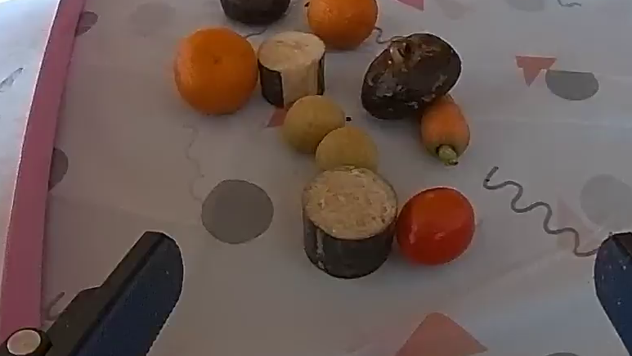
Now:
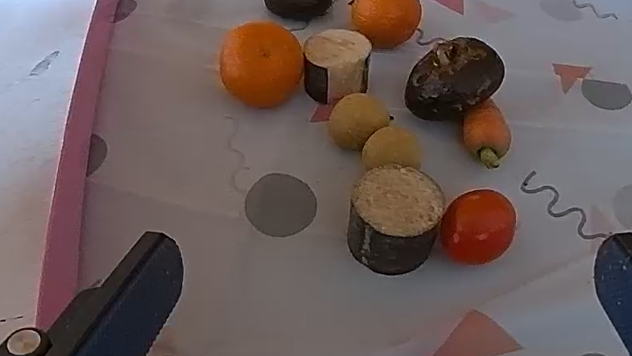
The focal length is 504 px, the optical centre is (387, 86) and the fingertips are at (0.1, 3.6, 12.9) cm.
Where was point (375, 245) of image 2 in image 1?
[329, 249]
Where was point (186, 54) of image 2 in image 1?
[146, 64]
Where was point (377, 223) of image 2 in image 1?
[328, 227]
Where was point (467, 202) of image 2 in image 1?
[422, 202]
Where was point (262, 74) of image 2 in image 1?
[215, 81]
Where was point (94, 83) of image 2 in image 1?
[54, 97]
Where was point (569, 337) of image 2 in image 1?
[536, 336]
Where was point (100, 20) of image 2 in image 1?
[61, 34]
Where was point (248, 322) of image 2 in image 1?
[205, 330]
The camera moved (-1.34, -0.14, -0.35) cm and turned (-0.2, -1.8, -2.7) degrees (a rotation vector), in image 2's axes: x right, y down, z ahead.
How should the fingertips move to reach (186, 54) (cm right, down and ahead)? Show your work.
Match in image 1: (146, 64)
Lens distortion: too large to triangulate
Depth ≈ 26.2 cm
Right of the camera ≈ -11.1 cm
Down from the camera ≈ -1.8 cm
From the fingertips = (right, down, depth) − fingertips = (-11.1, -1.8, 26.2) − (0.1, 3.6, 12.9) = (-11.2, -5.4, 13.3) cm
Between the fingers? no
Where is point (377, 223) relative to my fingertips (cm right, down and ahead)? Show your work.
Match in image 1: (328, 227)
Lens distortion: small
Without the rotation = (328, 227) rotated by (0.2, 1.8, 2.7) degrees = (338, 222)
Parallax in x = 338 − 377 = -39 px
Pixels from centre = 338 − 387 = -49 px
Depth = (focal length × move right − pixels from centre × move ahead) / parallax = (504 × (-1.34) − (-49) × (-0.35)) / (-39) = (-675.36 − 17.15) / (-39) = -692.51 / (-39) = 17.8 cm
Right of the camera ≈ -0.4 cm
Down from the camera ≈ 5.0 cm
From the fingertips = (right, down, depth) − fingertips = (-0.4, 5.0, 17.8) − (0.1, 3.6, 12.9) = (-0.5, 1.4, 4.9) cm
Between the fingers? no
